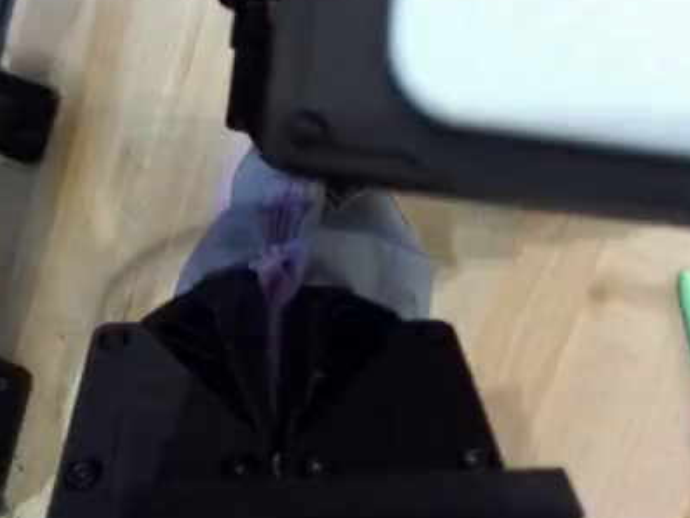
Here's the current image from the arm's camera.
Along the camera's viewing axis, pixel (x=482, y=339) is 37.0cm out.
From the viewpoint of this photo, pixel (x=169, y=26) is 34.8cm away.
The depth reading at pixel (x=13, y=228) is 36.5cm.
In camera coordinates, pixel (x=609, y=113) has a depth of 8.1cm.
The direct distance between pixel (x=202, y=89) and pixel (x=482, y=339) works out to 21.2cm.
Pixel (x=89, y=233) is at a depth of 36.5cm.
